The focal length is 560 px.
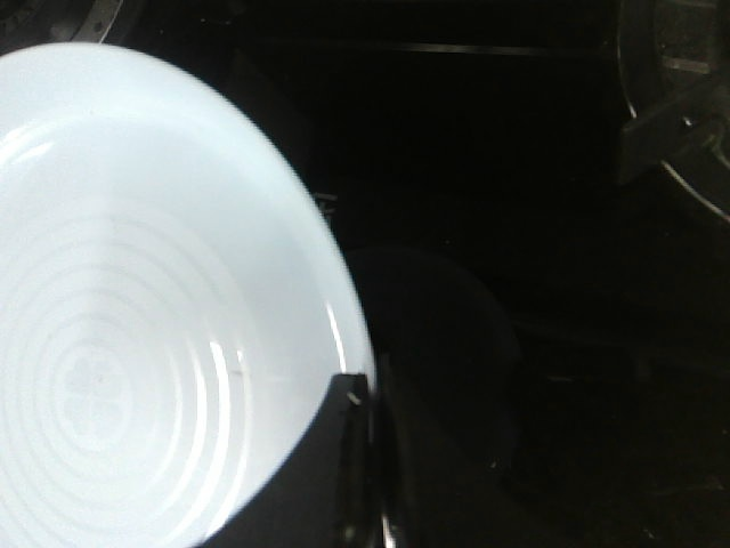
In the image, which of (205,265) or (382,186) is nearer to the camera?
(205,265)

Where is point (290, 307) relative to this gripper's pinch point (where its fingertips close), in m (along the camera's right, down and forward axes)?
(-0.019, -0.021, 0.013)

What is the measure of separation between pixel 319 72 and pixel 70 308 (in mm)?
175

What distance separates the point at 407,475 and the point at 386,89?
21.2 cm

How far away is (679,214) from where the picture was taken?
0.205 m

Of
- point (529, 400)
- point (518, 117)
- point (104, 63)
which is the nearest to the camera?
point (104, 63)

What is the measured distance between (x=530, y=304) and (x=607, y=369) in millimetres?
35

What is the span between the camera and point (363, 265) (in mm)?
247

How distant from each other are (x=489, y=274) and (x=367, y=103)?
99 millimetres

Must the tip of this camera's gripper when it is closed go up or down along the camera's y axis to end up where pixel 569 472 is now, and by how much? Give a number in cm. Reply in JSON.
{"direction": "down", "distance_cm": 4.4}

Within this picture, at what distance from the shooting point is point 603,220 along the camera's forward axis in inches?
8.45

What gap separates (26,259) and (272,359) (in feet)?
0.233

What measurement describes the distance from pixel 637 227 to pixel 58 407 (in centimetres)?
19.8

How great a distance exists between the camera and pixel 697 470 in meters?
0.190

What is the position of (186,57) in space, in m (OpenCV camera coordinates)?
(-0.096, -0.112, 0.312)

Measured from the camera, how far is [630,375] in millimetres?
202

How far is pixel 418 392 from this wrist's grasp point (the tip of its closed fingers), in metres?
0.117

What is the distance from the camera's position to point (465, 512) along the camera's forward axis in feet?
0.219

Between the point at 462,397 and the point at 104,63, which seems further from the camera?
the point at 462,397

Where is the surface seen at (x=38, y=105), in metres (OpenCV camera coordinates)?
(-0.079, -0.038, 0.139)

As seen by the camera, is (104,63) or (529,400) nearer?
(104,63)

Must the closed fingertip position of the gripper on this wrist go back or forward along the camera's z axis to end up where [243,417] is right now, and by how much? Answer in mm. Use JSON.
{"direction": "forward", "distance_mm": 20}

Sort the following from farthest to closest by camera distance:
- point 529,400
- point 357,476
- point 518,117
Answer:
point 518,117 → point 529,400 → point 357,476

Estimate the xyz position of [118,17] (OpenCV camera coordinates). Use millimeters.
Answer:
(-139, -138, 323)

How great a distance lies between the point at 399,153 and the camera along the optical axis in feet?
0.822

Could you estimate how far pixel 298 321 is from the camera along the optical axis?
0.423 feet

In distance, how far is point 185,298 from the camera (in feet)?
0.457
